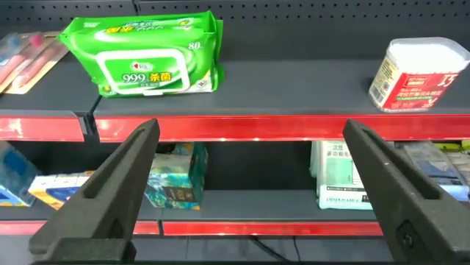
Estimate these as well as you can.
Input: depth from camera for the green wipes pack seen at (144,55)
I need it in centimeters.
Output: 31.0 centimeters
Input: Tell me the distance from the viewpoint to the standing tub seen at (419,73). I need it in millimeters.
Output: 291 millimeters
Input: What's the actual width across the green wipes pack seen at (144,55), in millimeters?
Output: 108 millimeters
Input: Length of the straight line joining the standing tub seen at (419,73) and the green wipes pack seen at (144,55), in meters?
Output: 0.345 meters
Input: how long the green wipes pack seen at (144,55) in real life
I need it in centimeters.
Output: 18.8 centimeters
